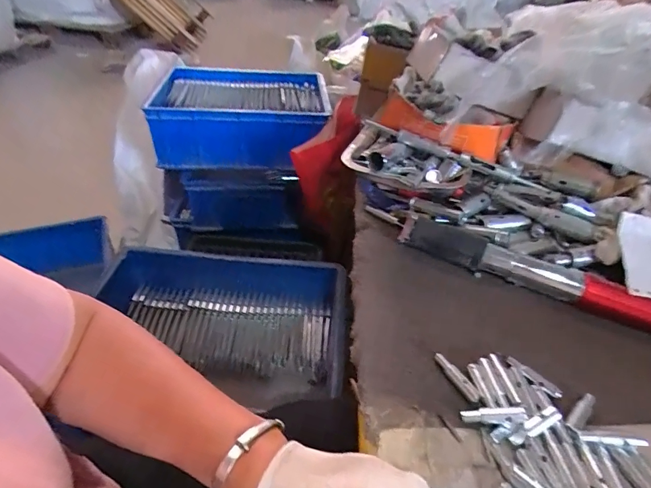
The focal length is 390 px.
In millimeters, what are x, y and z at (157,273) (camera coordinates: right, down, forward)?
(-310, 55, 728)

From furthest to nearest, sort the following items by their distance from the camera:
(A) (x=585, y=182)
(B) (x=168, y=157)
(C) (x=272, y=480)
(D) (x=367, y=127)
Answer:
(B) (x=168, y=157)
(D) (x=367, y=127)
(A) (x=585, y=182)
(C) (x=272, y=480)

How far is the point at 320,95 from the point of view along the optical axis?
1.025 metres

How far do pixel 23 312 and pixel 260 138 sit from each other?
28.13 inches

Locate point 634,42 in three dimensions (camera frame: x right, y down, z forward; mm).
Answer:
(435, -283, 553)

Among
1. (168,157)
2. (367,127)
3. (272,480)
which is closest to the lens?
(272,480)

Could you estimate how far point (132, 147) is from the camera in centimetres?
129.1

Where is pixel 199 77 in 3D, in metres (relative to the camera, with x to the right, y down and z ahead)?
(-0.335, -0.442, 1.045)

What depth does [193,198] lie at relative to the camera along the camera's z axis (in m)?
0.973

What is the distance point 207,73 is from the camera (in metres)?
1.064

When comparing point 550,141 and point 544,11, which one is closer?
point 550,141

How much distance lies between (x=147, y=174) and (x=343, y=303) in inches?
35.91

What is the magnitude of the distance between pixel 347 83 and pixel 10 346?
1.509 meters

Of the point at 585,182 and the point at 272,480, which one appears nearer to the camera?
the point at 272,480

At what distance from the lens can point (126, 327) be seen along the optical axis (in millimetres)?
345

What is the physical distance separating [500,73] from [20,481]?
2.136 ft

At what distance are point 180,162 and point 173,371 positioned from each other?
0.700 meters

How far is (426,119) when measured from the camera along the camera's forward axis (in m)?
0.554

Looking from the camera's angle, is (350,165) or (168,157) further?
(168,157)

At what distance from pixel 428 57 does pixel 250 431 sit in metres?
0.608

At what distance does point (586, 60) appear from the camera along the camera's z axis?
54.3cm

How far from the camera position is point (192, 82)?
104.9 cm

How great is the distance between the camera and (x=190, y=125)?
88.6 centimetres
